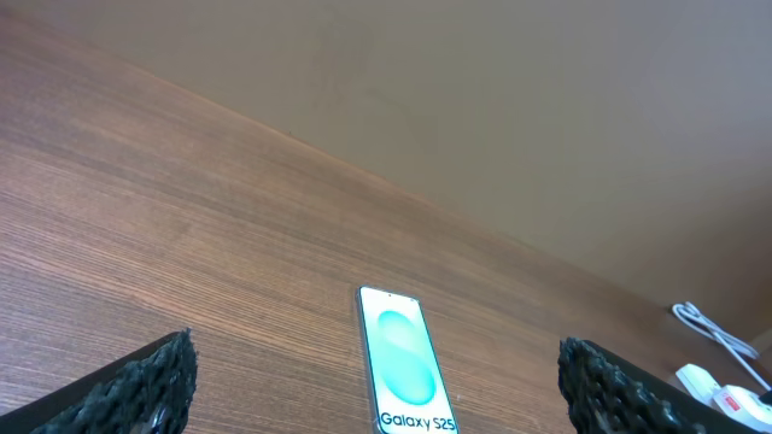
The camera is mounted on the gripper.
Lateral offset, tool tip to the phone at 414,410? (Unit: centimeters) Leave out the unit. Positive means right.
2.1

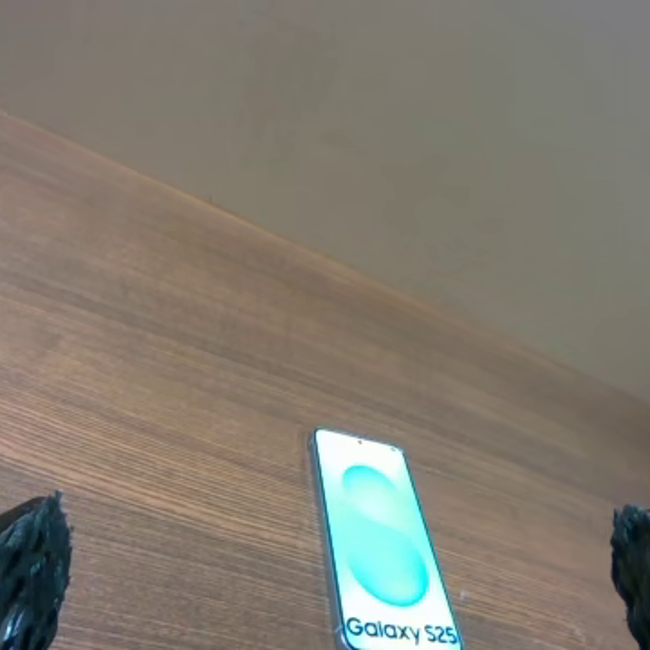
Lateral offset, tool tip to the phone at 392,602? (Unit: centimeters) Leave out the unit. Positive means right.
2.0

